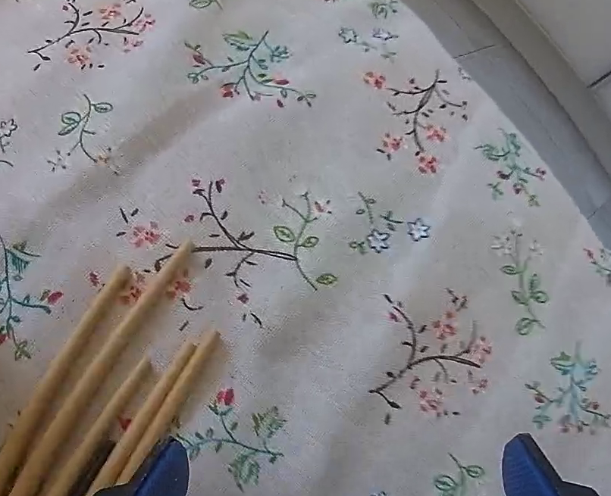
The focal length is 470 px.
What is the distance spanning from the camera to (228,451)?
137 millimetres

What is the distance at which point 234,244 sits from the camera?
161 millimetres

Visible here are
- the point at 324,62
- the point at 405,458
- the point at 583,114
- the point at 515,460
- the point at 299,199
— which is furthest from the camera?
the point at 583,114

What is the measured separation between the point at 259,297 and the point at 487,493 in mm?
117

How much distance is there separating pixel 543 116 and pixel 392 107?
1.809 ft

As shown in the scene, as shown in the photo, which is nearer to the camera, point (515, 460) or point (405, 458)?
point (515, 460)

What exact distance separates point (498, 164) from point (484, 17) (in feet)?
2.017

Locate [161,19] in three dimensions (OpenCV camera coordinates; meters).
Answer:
(-0.064, -0.102, 0.181)

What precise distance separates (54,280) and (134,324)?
0.033 metres

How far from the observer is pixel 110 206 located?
0.153 meters

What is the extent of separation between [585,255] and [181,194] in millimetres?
188

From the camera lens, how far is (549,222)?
20.2 centimetres

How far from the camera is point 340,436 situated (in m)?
0.148

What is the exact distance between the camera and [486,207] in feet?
0.635

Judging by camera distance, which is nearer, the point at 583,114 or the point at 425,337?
the point at 425,337

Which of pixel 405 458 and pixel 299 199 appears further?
pixel 299 199

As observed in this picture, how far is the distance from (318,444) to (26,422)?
0.098m

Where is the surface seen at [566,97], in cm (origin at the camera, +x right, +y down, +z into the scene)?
(39.0, -24.8, 61.5)

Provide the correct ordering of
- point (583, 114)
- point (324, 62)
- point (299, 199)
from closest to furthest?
point (299, 199)
point (324, 62)
point (583, 114)

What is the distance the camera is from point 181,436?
0.135 metres

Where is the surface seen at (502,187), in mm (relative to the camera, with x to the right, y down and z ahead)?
(89, -30, 200)

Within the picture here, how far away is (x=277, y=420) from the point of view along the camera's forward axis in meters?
0.145

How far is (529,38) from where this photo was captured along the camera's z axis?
24.03 inches
